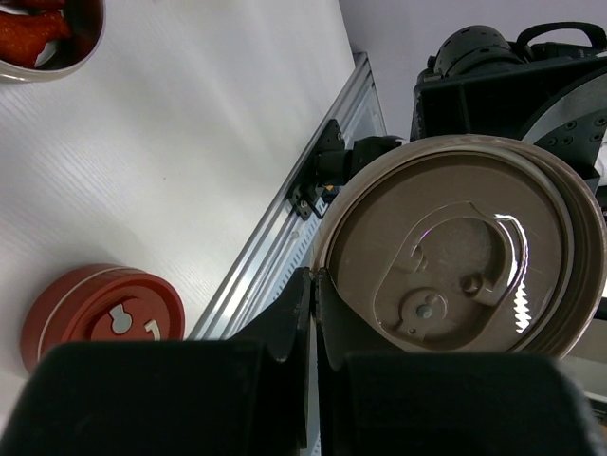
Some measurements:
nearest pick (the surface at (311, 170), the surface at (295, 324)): The surface at (295, 324)
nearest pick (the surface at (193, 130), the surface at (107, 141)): The surface at (107, 141)
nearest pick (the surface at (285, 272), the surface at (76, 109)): The surface at (76, 109)
